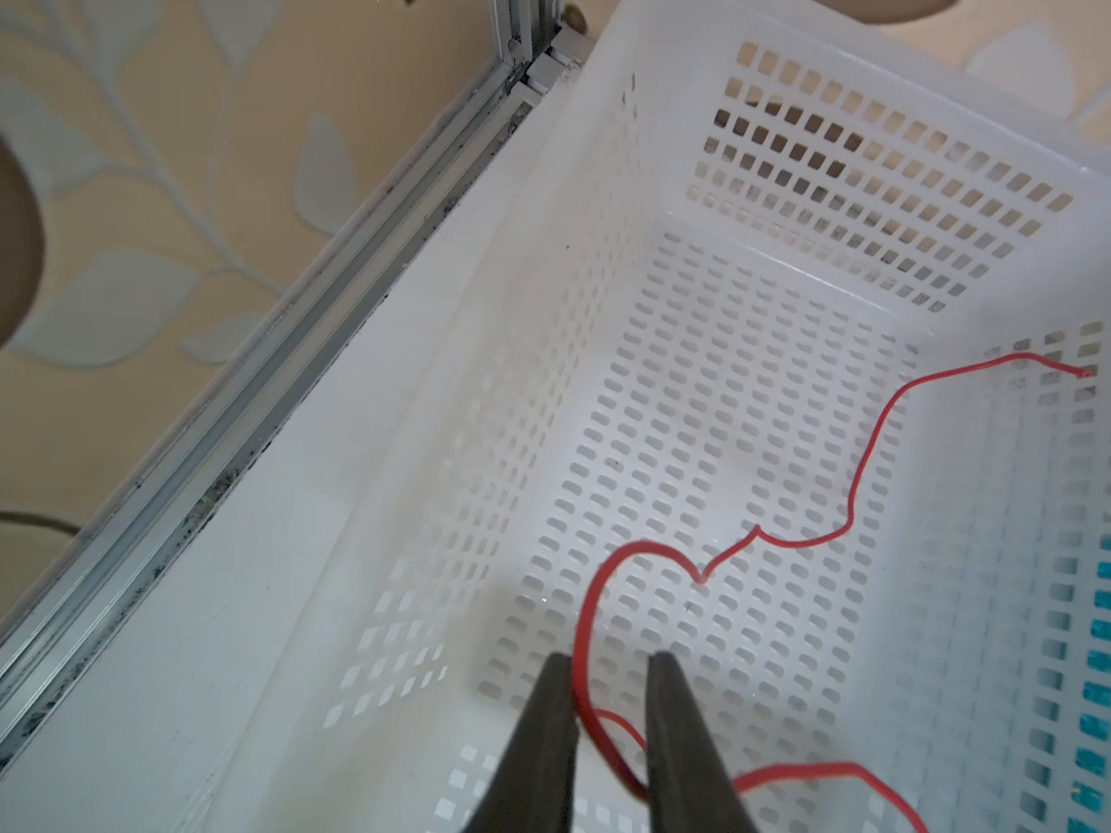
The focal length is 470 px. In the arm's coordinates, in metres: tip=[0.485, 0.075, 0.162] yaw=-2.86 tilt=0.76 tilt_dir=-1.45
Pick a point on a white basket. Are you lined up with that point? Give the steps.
White basket: pixel (797, 223)
Where the gripper would land if lowered vertically: (565, 612)
Gap right in the image ~ 0.125 m
Gap up in the image ~ 0.194 m
Image right, in the arm's axes = (cos(yaw), sin(yaw)) = (cos(-2.86), sin(-2.86)) = (-0.961, -0.278)
Image up, in the arm's axes = (-sin(yaw), cos(yaw)) = (0.278, -0.961)
Move = gap right * image right + gap up * image up = 0.125 * (-0.961, -0.278) + 0.194 * (0.278, -0.961) = (-0.066, -0.221) m
Target = tip + move = (0.485, 0.075) + (-0.066, -0.221) = (0.419, -0.146) m
Distance to move = sqrt((-0.066)**2 + (-0.221)**2) = 0.231 m
Lined up (within 0.02 m)? 0.231 >= 0.02, so no
